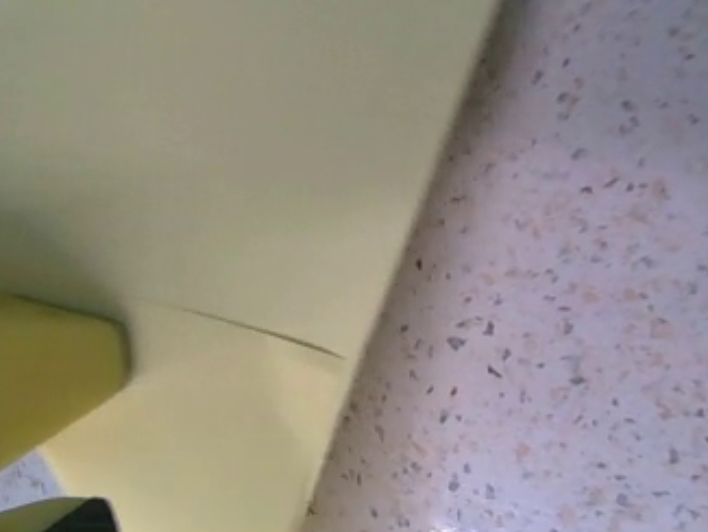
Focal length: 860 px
Depth estimate for the paper near (229, 110), please. Report lengths in millimeters.

189 mm

Depth estimate for the surface at (208, 247), please. Report lengths in millimeters.

193 mm

Depth estimate for the surface at (597, 66), please. Report lengths in millimeters.

180 mm

Depth estimate for the surface at (227, 373), please. Report lengths in millimeters.

196 mm

Depth estimate for the surface at (264, 520), please. Report lengths in millimeters.

200 mm

Depth estimate for the surface at (16, 256), please. Report lengths in millimeters.

202 mm

What depth would a depth sensor at the camera report for the surface at (227, 16) in millimeters?

187 mm

If I drew a straight line from the surface at (264, 520) to the paper near (229, 110), how long would it be in millimeters?

92 mm

